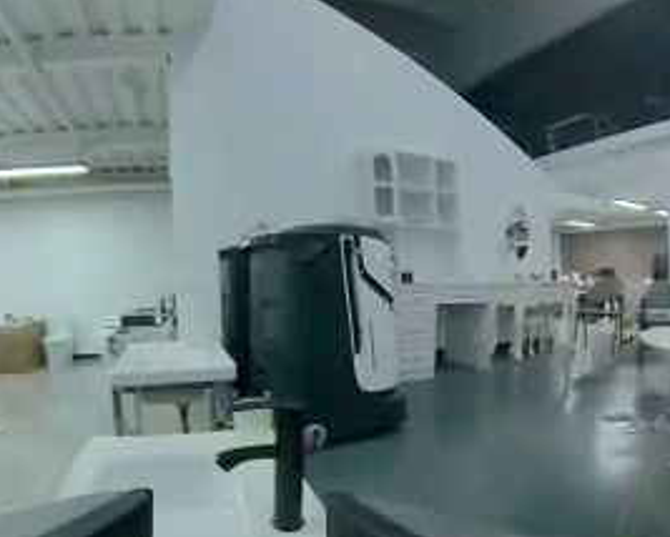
Of the two, the spot at pixel (580,269) and the spot at pixel (420,447), the farther is the spot at pixel (580,269).
Judging by eye, the spot at pixel (410,106) is 12 ft from the camera.
The scene depth at the spot at pixel (269,149) is 10 ft.
The distance of the spot at pixel (114,317) from the spot at pixel (420,447) is about 16 ft.
Between the spot at pixel (134,249) and the spot at pixel (302,377), the more distant from the lens is the spot at pixel (134,249).
The z-distance from the camera to the spot at pixel (114,317) is 16 ft.
The spot at pixel (580,269) and the spot at pixel (302,377) are 34 ft apart.
